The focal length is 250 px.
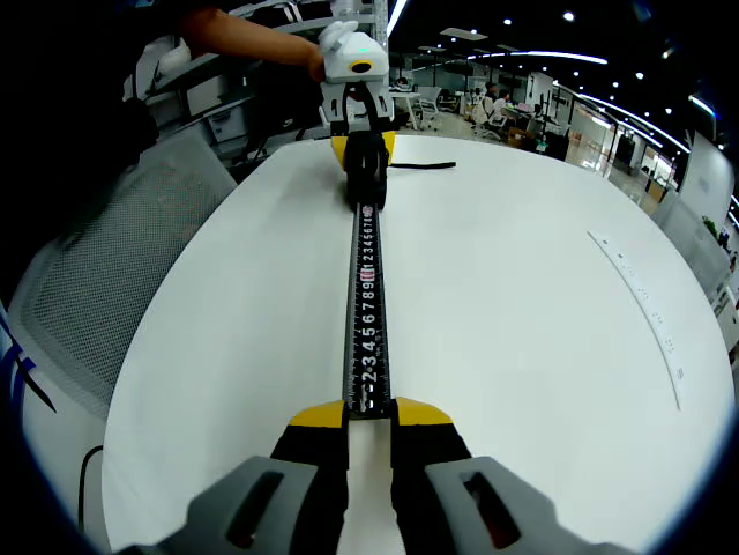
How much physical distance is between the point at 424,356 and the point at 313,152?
496 millimetres

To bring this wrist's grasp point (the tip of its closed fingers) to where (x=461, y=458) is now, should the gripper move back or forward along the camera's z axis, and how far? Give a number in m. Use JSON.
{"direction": "back", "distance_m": 0.063}

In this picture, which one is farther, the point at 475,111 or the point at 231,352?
the point at 475,111

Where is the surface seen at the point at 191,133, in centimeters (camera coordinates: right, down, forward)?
(-32.2, -26.9, 27.4)

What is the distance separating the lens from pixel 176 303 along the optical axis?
0.19 metres

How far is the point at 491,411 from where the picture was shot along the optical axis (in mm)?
124

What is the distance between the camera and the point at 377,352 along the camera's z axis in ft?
0.45

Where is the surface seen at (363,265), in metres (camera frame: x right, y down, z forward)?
(-0.009, -0.016, 0.189)

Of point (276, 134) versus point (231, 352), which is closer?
point (231, 352)

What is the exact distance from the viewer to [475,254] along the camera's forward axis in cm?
22.1

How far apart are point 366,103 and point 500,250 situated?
247mm

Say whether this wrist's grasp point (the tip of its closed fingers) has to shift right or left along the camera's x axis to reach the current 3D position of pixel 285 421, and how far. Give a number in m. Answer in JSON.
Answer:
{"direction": "left", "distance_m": 0.057}

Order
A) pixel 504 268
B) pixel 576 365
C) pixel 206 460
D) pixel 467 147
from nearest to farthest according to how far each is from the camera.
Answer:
pixel 206 460, pixel 576 365, pixel 504 268, pixel 467 147

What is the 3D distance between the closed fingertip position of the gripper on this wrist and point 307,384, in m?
0.05

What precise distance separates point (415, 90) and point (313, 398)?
16.265 feet

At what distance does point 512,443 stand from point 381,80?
0.39m

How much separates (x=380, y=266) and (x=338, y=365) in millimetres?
82

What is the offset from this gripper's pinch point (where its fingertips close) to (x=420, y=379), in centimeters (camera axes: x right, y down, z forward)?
(2.5, -0.4, 1.7)

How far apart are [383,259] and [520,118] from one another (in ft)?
16.52

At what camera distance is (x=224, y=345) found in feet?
0.52

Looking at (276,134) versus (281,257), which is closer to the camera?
(281,257)

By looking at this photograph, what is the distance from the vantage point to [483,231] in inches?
9.73

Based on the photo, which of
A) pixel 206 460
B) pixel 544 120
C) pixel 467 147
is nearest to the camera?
pixel 206 460

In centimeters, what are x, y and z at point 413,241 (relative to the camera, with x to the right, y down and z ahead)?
(3.9, -4.4, 23.5)

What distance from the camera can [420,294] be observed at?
0.621 ft

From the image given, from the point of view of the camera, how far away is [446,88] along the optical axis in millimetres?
4120

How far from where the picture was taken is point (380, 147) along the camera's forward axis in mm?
234
